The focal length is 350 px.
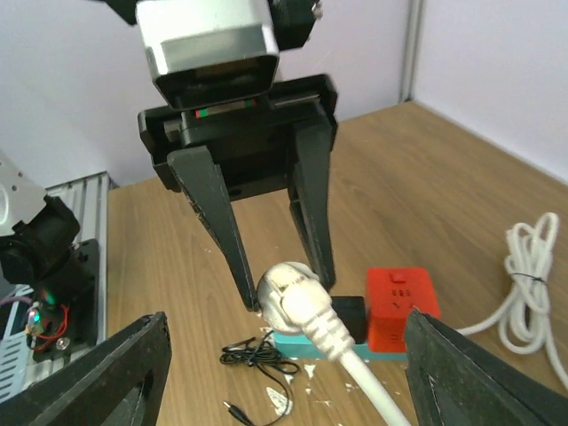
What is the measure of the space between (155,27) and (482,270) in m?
0.462

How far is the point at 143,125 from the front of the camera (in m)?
0.164

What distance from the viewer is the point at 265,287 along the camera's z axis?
0.158 meters

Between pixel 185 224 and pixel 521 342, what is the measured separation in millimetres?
483

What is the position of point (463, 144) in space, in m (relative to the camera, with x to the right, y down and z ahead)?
(0.342, -0.134, 0.661)

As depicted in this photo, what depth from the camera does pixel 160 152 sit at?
0.177 metres

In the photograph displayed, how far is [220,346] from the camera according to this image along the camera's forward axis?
0.402 meters

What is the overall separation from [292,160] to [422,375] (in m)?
0.119

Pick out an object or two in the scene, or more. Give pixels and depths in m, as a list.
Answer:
- plug (295, 293): 0.146 m
- red block (399, 306): 0.311 m

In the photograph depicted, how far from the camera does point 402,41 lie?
78.9 cm

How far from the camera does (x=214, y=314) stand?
1.431 ft

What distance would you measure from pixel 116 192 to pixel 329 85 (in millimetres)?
608

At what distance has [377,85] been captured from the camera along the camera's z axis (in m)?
0.833

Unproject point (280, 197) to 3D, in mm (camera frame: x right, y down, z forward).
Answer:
(-9, -29, 601)

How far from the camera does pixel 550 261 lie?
421 millimetres

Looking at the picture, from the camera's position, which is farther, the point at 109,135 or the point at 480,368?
the point at 109,135

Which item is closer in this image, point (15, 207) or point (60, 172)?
point (15, 207)

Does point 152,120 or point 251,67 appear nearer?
point 251,67
